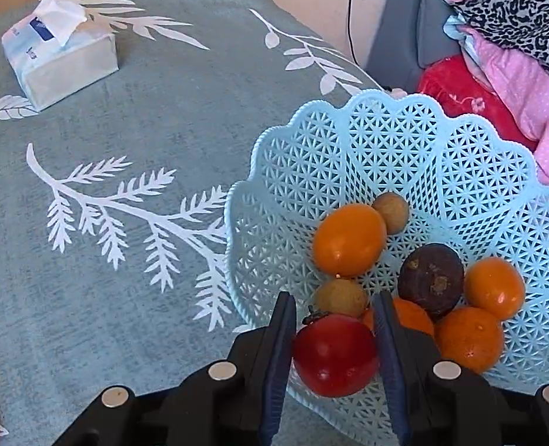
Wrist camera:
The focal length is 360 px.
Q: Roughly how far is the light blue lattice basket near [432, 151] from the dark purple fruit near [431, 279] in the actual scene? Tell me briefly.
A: roughly 10.0 cm
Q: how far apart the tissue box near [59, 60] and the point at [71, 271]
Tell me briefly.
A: 17.9 cm
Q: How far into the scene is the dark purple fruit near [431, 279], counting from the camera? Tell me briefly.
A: About 17.5 cm from the camera.
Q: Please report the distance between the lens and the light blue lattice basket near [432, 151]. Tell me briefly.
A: Estimated at 22.9 cm.
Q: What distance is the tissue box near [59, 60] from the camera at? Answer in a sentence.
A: That's 24.2 cm.
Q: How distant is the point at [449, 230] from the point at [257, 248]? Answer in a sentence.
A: I'd say 13.7 cm.
